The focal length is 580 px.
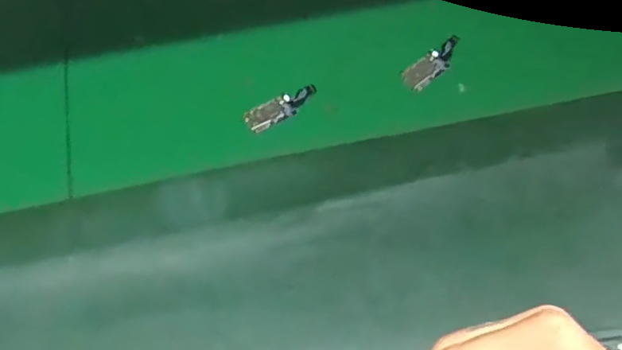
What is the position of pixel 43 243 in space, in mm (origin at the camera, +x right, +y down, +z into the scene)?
(-179, 46, 388)

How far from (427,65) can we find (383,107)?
0.180 feet

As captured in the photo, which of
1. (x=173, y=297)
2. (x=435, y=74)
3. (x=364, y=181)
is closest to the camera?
(x=173, y=297)

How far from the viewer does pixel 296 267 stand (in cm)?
37.6

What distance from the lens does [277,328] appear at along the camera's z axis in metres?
0.36

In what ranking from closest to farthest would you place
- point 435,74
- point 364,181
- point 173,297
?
point 173,297 → point 364,181 → point 435,74

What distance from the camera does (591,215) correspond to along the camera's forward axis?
1.301 ft

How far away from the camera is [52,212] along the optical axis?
1.307 feet

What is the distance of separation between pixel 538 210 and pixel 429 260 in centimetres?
8.9

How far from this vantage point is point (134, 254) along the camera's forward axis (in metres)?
0.38

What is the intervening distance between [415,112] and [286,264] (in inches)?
6.09

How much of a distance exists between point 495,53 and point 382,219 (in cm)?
17.7

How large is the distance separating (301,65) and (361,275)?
0.594ft

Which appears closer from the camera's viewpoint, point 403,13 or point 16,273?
point 16,273

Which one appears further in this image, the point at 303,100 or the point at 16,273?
the point at 303,100

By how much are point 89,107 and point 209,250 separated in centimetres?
15.7

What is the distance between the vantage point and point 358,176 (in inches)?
16.29

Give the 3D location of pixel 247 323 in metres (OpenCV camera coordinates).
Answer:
(-0.039, 0.092, 0.360)

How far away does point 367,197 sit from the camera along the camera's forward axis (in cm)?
40.3

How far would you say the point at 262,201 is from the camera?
1.316 ft

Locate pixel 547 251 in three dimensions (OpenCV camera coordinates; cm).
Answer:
(15.9, 5.2, 39.0)

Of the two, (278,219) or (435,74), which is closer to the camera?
(278,219)

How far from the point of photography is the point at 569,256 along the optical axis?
38.7 centimetres
